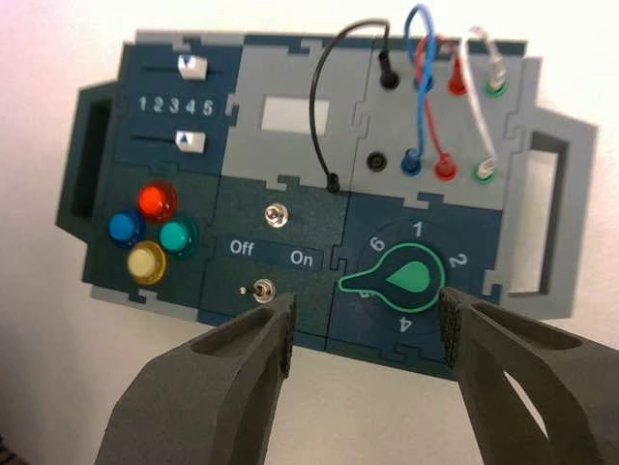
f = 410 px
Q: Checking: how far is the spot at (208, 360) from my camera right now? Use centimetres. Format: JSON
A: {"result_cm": 8.7}
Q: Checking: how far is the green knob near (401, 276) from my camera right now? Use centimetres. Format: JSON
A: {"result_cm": 24.1}
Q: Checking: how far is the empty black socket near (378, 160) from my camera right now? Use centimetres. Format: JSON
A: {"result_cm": 27.0}
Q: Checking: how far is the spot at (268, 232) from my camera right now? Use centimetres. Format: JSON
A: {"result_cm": 29.4}
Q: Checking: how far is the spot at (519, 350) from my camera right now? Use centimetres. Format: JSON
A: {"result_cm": 8.6}
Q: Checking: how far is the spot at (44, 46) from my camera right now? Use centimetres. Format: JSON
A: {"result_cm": 47.6}
